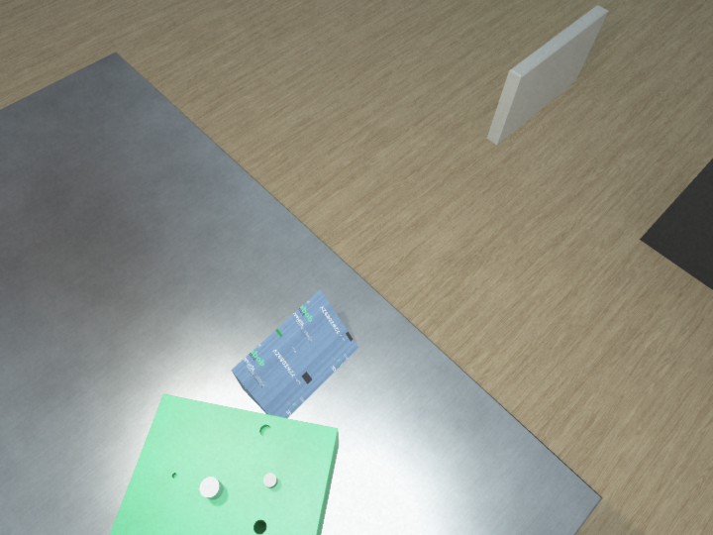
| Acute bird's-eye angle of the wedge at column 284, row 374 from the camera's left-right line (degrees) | 47 |
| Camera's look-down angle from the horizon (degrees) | 60 |
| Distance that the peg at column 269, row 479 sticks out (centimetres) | 1.0 |
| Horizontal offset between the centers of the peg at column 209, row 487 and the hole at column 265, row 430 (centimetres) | 5.7 |
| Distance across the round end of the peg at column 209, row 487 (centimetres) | 1.4 |
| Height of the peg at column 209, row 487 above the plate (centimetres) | 1.6 |
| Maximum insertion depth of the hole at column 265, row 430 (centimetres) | 0.7 |
